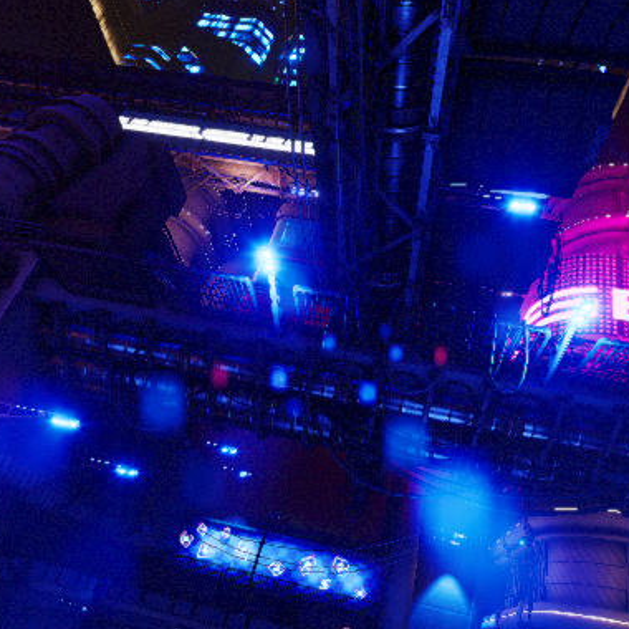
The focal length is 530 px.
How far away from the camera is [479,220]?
18511mm

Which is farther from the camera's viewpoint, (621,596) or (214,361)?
(621,596)

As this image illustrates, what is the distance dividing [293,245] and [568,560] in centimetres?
3055

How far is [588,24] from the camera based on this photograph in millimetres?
13042

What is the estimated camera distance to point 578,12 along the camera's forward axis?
12.9m

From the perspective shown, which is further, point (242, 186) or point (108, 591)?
point (242, 186)

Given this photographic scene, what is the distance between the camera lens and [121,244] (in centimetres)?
2480

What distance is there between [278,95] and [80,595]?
4228 cm

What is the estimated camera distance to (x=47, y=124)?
25616 millimetres

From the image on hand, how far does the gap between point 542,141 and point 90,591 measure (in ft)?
82.9

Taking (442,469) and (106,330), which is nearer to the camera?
(442,469)

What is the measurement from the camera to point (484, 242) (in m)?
19.6

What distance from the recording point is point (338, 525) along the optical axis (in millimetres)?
31259

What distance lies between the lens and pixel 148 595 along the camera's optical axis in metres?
23.5

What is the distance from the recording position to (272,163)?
156ft

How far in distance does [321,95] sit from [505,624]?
89.6ft

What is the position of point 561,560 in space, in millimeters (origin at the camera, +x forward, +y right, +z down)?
(24014, 12057, 11969)

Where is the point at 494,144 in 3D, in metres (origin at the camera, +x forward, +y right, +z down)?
(16.29, 5.49, -5.06)

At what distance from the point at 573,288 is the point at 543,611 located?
1708cm

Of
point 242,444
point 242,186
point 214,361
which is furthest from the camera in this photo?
point 242,186

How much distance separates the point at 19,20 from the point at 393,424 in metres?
91.0

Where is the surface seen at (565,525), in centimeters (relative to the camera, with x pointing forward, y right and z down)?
(2410, 1219, 1025)

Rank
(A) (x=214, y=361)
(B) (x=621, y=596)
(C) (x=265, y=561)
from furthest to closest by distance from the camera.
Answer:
(C) (x=265, y=561) > (B) (x=621, y=596) > (A) (x=214, y=361)
